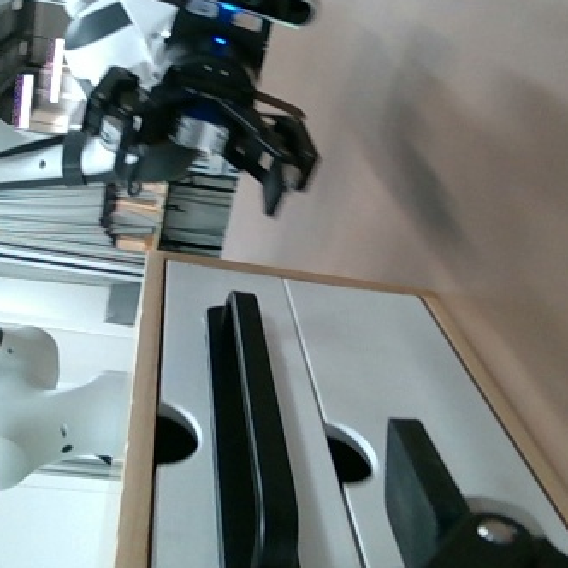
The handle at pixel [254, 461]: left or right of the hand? Pretty sure it's right.
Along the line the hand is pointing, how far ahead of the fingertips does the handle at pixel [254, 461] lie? Still 2.9 in.
